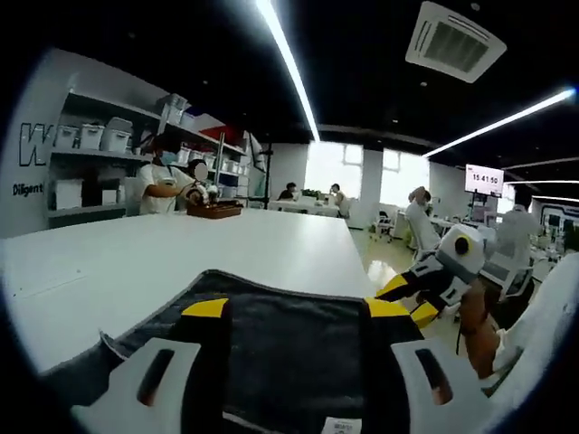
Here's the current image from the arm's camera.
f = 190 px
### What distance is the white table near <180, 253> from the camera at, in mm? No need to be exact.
462 mm.

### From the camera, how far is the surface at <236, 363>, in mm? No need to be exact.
161 mm.

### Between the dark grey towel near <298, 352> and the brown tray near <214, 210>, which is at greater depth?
The brown tray.

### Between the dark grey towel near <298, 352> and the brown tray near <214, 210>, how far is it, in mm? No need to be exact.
1044 mm.

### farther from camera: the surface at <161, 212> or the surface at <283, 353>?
The surface at <161, 212>.

